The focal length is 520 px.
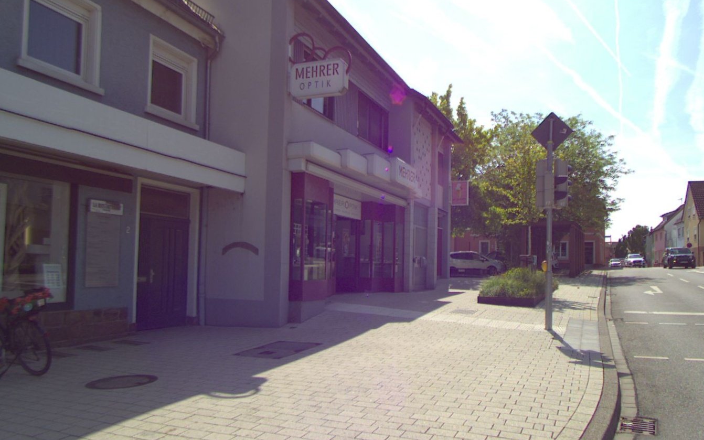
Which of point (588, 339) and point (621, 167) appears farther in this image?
point (621, 167)

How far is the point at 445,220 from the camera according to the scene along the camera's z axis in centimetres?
1839

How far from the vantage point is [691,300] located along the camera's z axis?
1498 cm

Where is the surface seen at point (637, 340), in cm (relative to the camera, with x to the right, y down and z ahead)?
(494, 200, 874)

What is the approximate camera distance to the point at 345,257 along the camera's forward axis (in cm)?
1523

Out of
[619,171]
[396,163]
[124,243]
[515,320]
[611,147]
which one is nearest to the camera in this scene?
[124,243]

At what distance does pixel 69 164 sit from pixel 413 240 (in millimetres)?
10009

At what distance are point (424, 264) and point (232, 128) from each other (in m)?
8.20

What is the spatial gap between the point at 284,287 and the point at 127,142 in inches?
150

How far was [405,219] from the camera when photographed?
15287mm

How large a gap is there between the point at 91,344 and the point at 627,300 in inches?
571

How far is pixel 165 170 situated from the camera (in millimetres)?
8901

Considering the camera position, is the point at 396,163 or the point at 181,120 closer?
the point at 181,120

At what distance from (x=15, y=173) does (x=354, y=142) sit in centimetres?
787

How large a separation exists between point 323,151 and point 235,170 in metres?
1.79

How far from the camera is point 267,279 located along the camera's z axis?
10.5m

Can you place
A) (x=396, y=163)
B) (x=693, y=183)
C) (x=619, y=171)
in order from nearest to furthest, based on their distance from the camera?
(x=396, y=163), (x=619, y=171), (x=693, y=183)

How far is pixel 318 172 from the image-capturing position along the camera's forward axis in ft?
35.8

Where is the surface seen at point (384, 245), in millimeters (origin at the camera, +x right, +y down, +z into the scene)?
(1029, 769, 16244)

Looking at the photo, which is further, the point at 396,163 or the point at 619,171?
the point at 619,171

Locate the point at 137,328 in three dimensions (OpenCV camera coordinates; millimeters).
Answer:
(-3944, 1931, 9679)

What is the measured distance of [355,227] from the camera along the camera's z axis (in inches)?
667

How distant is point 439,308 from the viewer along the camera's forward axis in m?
11.9
